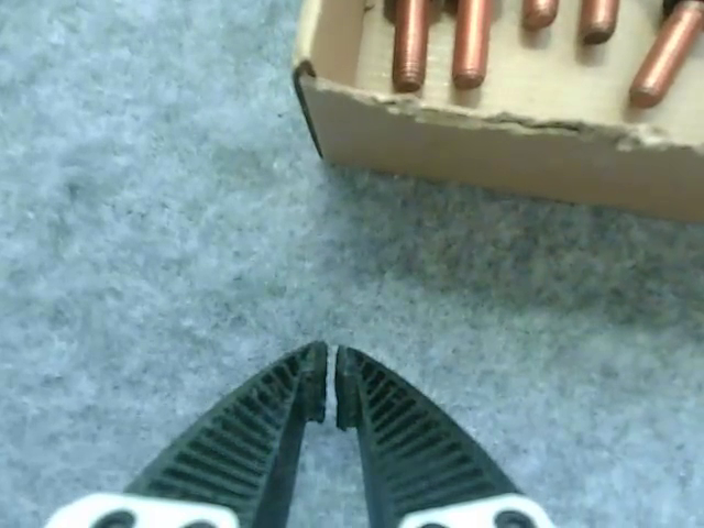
Question: What's the depth to the surface at (625, 252)? No need to be exact. Tell me briefly.
Answer: Roughly 14 centimeters from the viewpoint.

Question: Which is further off, the surface at (617, 23) or the surface at (437, 457)? Answer in a sentence.
Answer: The more distant is the surface at (617, 23).

Question: The surface at (124, 371) vs the surface at (262, 476): is the first one nearer the camera? Answer yes or no.
Answer: no

Question: Which has the lower depth value, the surface at (525, 512) or the surface at (596, 173)? Answer in a sentence.
Answer: The surface at (525, 512) sits closer.

Question: I'd like to know the distance between the surface at (124, 371) and the surface at (625, 252). No need to be exact. Tell me briefly.
Answer: Best guess: 14 centimeters.

